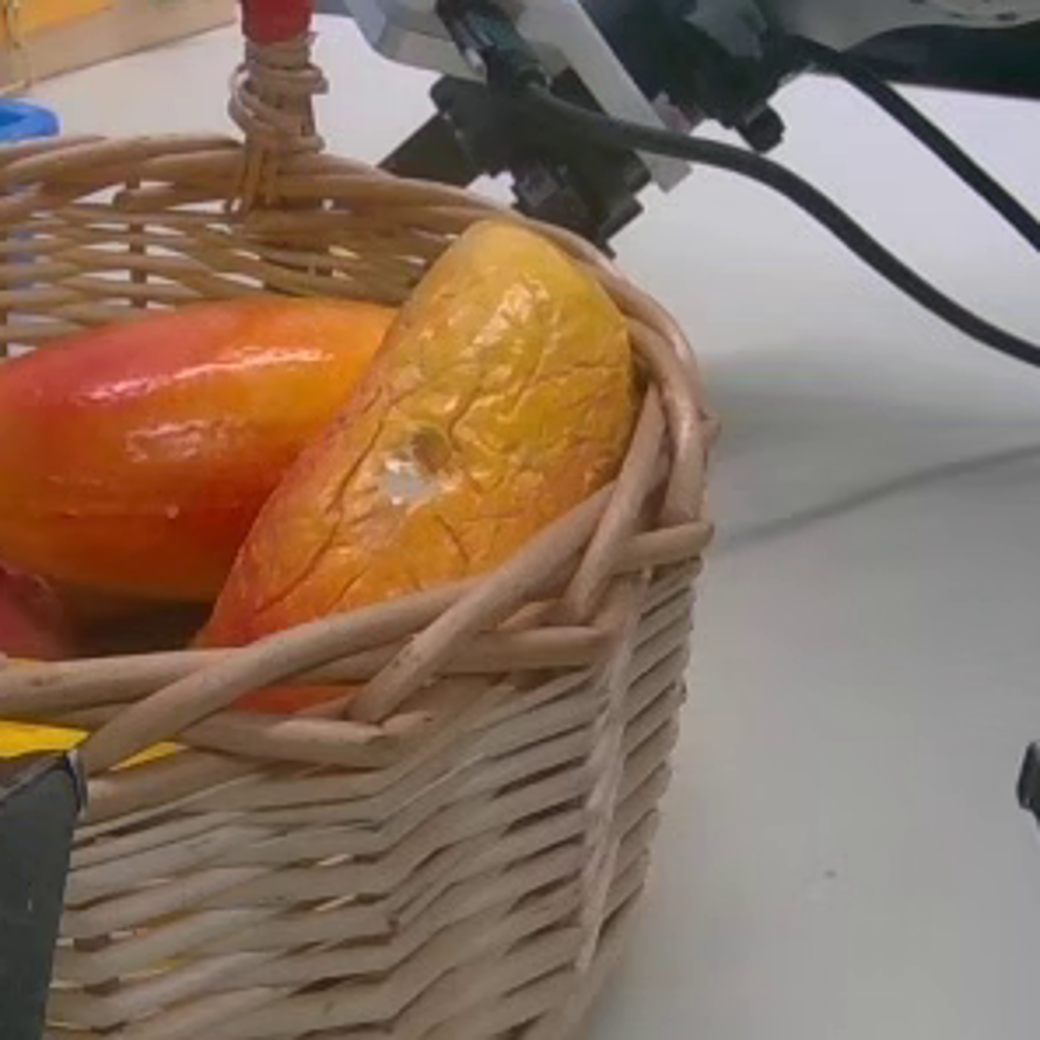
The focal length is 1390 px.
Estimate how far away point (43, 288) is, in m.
0.295
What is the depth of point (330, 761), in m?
0.153
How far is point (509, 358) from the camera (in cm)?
20.6
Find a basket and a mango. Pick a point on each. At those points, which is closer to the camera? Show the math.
Basket: pixel (348, 912), depth ~ 16.9 cm
Mango: pixel (124, 449), depth ~ 22.7 cm
Compare the depths: 16.9 < 22.7
Closer to the camera: basket
